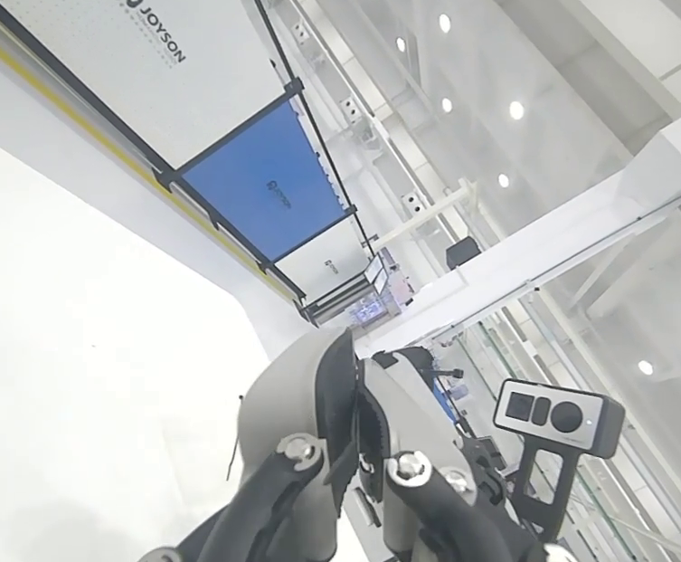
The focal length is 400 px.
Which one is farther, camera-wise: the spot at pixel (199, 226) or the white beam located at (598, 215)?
The more distant is the white beam located at (598, 215).
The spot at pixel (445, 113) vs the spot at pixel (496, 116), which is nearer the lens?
It's the spot at pixel (496, 116).
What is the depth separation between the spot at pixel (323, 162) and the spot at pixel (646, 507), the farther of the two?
The spot at pixel (646, 507) is farther by 1.5 metres.
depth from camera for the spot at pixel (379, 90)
Maybe 5.2 metres.
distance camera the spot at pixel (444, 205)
Approximately 4.7 metres.
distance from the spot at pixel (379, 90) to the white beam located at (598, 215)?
~3.2 metres
